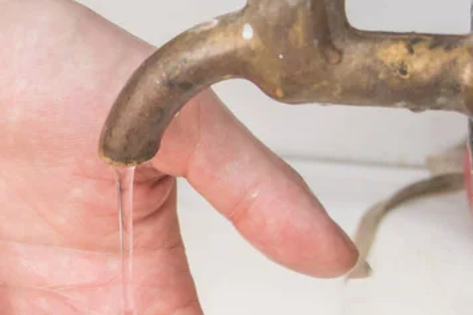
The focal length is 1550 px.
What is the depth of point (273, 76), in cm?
41.9
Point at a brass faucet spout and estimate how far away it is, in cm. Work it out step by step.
Position in the image: (172, 87)
Edge pixels: (101, 154), (243, 16)
Apparent span = sqrt((243 - 101)^2 + (154 - 16)^2) = 198 px
Actual span ≈ 5.5 cm
Distance = focal length * actual span / apparent span = 1550 * 5.5 / 198 = 43.1 cm
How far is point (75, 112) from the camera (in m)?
0.533
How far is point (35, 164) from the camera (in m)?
0.553
